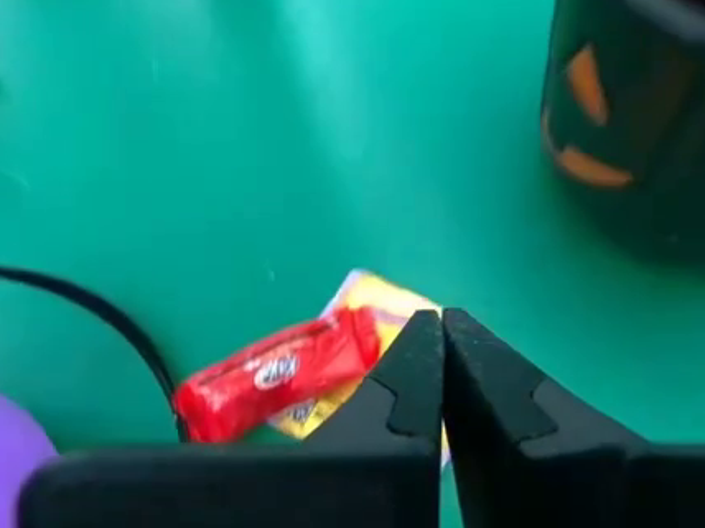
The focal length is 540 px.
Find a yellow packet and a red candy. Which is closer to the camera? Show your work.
Yellow packet: at (368, 291), depth ~ 25.3 cm
Red candy: at (317, 356), depth ~ 21.2 cm
Compare the depths: 21.2 < 25.3
Closer: red candy
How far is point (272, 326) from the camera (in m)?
0.250
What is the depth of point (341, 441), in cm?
5.8
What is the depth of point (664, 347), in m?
0.234
